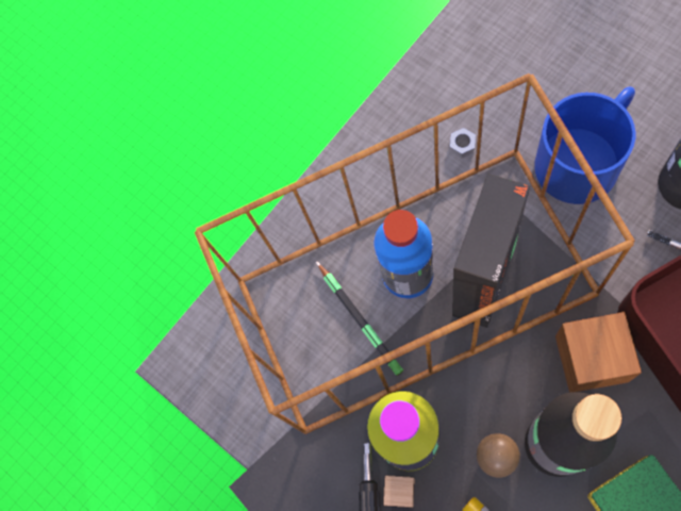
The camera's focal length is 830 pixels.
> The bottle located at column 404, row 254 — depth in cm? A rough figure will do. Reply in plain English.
It's 74 cm away.
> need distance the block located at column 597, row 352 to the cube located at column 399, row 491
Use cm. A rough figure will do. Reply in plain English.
Close to 22 cm.
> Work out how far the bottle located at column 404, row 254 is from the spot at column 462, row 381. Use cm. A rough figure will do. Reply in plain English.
16 cm
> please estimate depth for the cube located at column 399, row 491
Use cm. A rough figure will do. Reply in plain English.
About 77 cm.
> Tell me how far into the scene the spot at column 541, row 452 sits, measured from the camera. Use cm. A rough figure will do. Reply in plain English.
It's about 70 cm away.
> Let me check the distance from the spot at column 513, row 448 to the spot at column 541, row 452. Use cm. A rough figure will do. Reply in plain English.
Estimated: 7 cm.
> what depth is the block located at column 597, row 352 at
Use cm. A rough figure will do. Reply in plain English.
About 76 cm.
